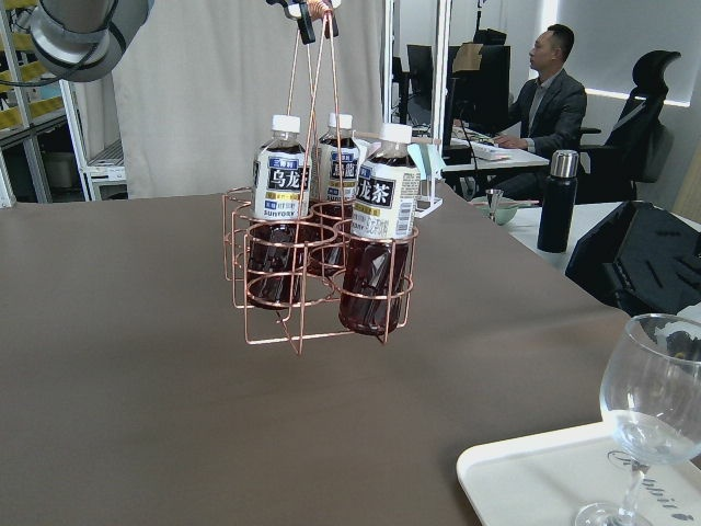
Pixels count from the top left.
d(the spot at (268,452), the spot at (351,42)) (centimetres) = 170
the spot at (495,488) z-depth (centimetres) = 47
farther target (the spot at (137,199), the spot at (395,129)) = spot at (137,199)
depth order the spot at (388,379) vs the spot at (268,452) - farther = spot at (388,379)
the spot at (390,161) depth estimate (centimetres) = 45
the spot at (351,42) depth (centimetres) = 189
